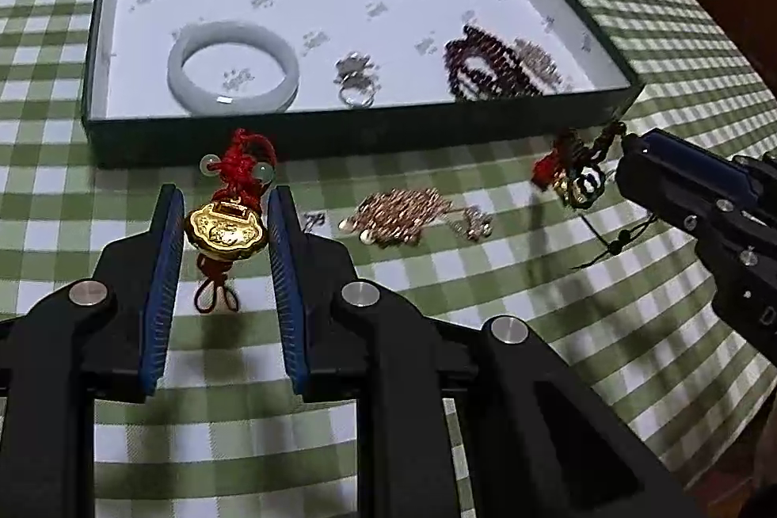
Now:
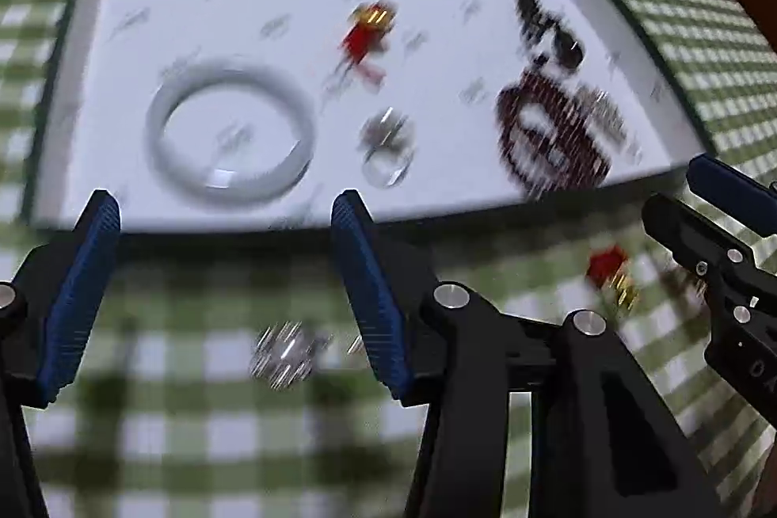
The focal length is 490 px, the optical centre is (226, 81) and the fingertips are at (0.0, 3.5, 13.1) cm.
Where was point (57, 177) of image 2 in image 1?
[102, 103]
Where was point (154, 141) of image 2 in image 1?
[174, 79]
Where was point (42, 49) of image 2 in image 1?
[72, 21]
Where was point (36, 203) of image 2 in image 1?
[89, 119]
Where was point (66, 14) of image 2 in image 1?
out of view
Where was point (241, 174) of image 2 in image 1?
[244, 98]
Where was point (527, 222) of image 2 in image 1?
[475, 140]
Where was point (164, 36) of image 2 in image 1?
[174, 8]
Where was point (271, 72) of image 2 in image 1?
[262, 31]
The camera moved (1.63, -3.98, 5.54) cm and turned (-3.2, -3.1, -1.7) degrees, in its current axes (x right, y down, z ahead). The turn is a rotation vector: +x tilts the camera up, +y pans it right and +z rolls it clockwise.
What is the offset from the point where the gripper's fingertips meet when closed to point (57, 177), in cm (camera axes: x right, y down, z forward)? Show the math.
Same point in image 1: (102, 103)
Lens distortion: small
Corrected for the turn = (102, 103) rotated by (3.2, 3.1, 1.7) degrees = (130, 72)
Shift in y = 72 - 177 = -105 px
Pixels from centre = 72 - 81 = -9 px
Depth = (focal length * move down - pixels from centre * move ahead) / shift = (490 * (-3.98) - (-9) * 5.54) / (-105) = (-1950.2 - (-49.86)) / (-105) = -1900.34 / (-105) = 18.1 cm
Right of the camera ~ -6.6 cm
Down from the camera ~ 3.8 cm
From the fingertips = (right, down, depth) - fingertips = (-6.6, 3.8, 18.1) - (0.0, 3.5, 13.1) = (-6.6, 0.3, 5.0) cm
Between the fingers? no
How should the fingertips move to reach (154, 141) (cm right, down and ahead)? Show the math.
Same point in image 1: (174, 79)
Lens distortion: small
Corrected for the turn = (174, 79) rotated by (3.2, 3.1, 1.7) degrees = (201, 51)
Shift in y = 51 - 141 = -90 px
Pixels from centre = 51 - 81 = -30 px
Depth = (focal length * move down - pixels from centre * move ahead) / shift = (490 * (-3.98) - (-30) * 5.54) / (-90) = (-1950.2 - (-166.2)) / (-90) = -1784 / (-90) = 19.8 cm
Right of the camera = (x - centre x) * depth / focal length = (154 - 226) * 19.8 / 490 = -2.9 cm
Down from the camera = (y - centre y) * depth / focal length = (141 - 81) * 19.8 / 490 = 2.4 cm
From the fingertips = (right, down, depth) - fingertips = (-2.9, 2.4, 19.8) - (0.0, 3.5, 13.1) = (-2.9, -1.1, 6.7) cm
Between the fingers? no
